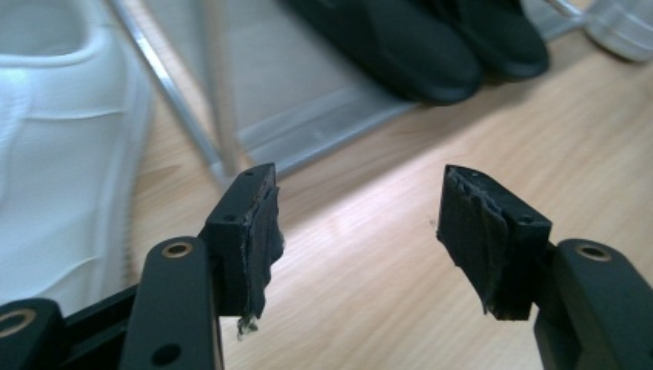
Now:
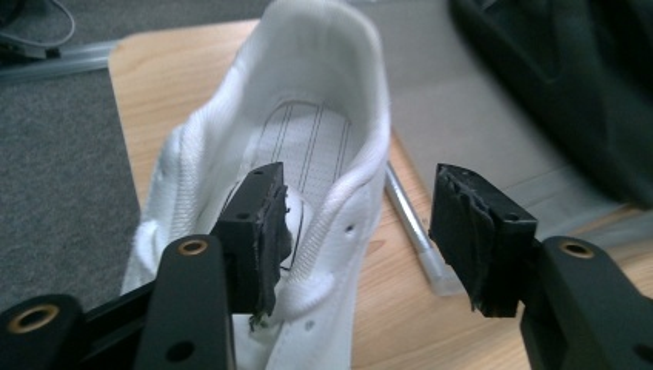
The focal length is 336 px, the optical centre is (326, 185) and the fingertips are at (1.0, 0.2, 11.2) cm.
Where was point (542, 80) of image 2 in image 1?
[325, 6]
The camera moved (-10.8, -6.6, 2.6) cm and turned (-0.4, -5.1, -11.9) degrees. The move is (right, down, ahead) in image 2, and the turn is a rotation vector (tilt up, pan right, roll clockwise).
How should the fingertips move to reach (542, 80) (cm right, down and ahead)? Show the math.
Same point in image 1: (325, 6)
Lens distortion: small
Corrected for the turn = (325, 6) rotated by (0.4, 5.1, 11.9) degrees = (393, 8)
Parallax in x = 393 − 542 = -149 px
Pixels from centre = 393 − 326 = 67 px
Depth = (focal length × move right − pixels from centre × move ahead) / parallax = (336 × (-10.8) − 67 × 2.6) / (-149) = (-3628.8 − 174.2) / (-149) = -3803 / (-149) = 25.5 cm
Right of the camera ≈ 16.6 cm
Down from the camera ≈ -8.0 cm
From the fingertips = (right, down, depth) − fingertips = (16.6, -8.0, 25.5) − (1.0, 0.2, 11.2) = (15.6, -8.2, 14.3) cm
Would the fingertips close on that exact spot? no
